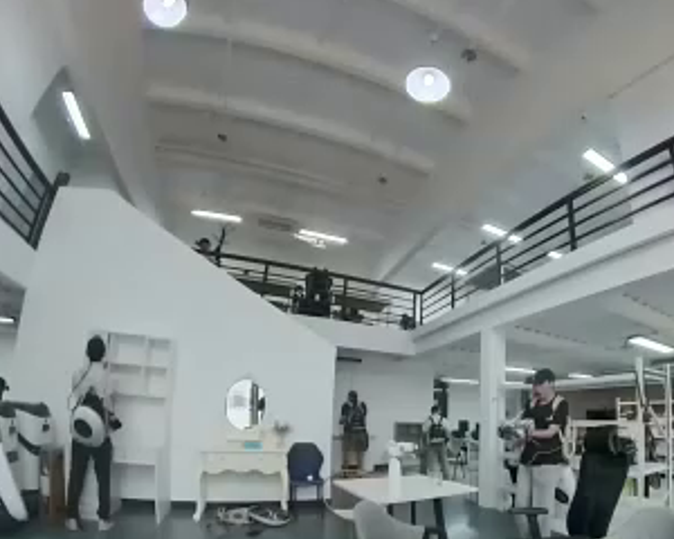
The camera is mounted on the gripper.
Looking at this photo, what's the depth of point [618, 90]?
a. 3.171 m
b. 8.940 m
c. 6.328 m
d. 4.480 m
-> a
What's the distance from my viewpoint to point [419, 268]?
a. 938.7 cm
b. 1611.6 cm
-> a
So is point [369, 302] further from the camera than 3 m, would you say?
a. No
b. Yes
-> b
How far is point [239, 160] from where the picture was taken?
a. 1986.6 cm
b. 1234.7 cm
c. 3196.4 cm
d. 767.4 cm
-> d
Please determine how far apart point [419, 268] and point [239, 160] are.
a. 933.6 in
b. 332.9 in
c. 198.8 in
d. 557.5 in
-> c
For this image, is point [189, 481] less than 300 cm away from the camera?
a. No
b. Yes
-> a
